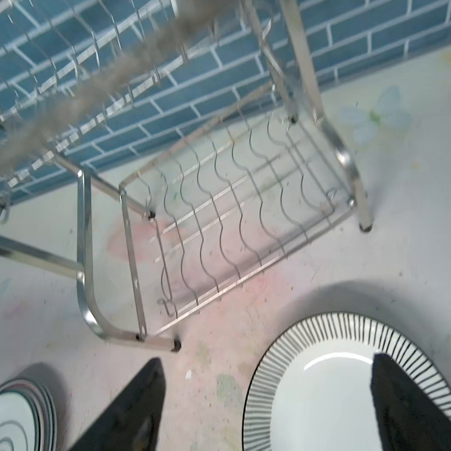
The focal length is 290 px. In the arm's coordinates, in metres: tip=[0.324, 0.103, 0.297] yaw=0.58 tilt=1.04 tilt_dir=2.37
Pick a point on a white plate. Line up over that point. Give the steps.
White plate: pixel (307, 409)
Spot straight below the gripper: (350, 380)
Gap right in the picture: about -0.049 m
Gap up in the picture: about -0.025 m
Picture right, in the arm's axes = (cos(yaw), sin(yaw)) = (cos(0.58), sin(0.58)) = (0.836, 0.548)
Picture up, in the arm's axes = (-sin(yaw), cos(yaw)) = (-0.548, 0.836)
Move = gap right * picture right + gap up * picture up = -0.049 * (0.836, 0.548) + (-0.025) * (-0.548, 0.836) = (-0.027, -0.048) m
New position = tip + move = (0.324, 0.103) + (-0.027, -0.048) = (0.297, 0.055) m
Length of the move = sqrt((-0.027)^2 + (-0.048)^2) = 0.055 m
Lined up before moving (within 0.02 m)? 0.055 >= 0.02, so no
